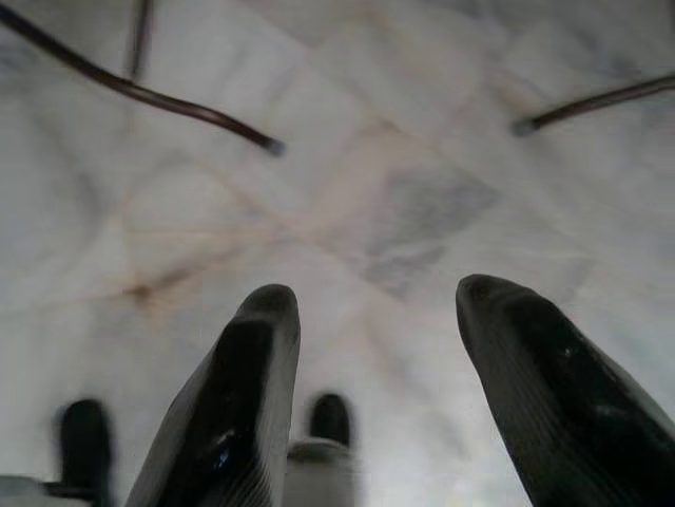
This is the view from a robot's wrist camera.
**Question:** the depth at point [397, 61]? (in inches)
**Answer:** 32.5 inches

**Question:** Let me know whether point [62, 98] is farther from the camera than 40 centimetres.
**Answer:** yep

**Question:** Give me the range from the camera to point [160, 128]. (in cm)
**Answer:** 78.8 centimetres

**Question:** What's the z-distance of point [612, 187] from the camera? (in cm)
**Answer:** 82.8 centimetres

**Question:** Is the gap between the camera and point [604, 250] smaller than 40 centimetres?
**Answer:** nope

